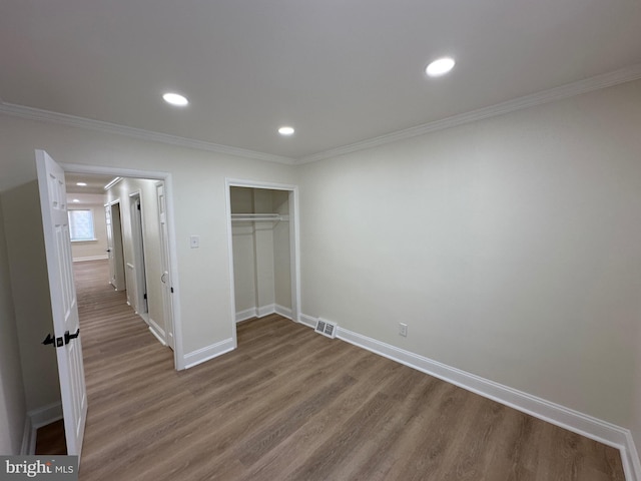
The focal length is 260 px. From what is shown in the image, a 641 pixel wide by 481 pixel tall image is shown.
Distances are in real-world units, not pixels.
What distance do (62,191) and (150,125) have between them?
89 cm

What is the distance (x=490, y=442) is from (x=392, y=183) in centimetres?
236

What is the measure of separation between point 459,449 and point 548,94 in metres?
2.64

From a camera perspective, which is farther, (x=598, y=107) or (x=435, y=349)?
(x=435, y=349)

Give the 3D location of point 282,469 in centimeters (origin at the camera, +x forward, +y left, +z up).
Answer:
(171, 25, -151)

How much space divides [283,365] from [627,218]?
315cm

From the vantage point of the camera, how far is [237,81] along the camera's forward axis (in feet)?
5.44

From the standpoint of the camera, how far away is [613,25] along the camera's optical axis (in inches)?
48.8

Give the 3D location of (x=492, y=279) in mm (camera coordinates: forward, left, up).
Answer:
(2275, -1510, -339)

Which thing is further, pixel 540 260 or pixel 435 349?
pixel 435 349

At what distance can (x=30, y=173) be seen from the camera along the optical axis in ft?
6.56

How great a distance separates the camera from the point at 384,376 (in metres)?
2.70

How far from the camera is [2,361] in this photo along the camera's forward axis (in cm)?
160

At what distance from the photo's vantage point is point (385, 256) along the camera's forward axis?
9.89 feet

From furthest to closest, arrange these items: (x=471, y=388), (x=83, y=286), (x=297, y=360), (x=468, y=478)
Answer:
(x=83, y=286) > (x=297, y=360) > (x=471, y=388) > (x=468, y=478)

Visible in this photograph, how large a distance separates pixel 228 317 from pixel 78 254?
35.1 feet

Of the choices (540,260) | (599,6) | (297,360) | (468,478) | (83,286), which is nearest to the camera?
(599,6)

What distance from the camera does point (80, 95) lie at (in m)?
1.78

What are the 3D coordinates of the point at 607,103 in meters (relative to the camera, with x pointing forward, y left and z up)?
(1.75, -1.93, 0.92)

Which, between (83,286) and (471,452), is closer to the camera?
(471,452)

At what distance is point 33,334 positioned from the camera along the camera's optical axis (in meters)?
2.09

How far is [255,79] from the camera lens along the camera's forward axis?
1.64m

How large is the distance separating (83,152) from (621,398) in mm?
4544
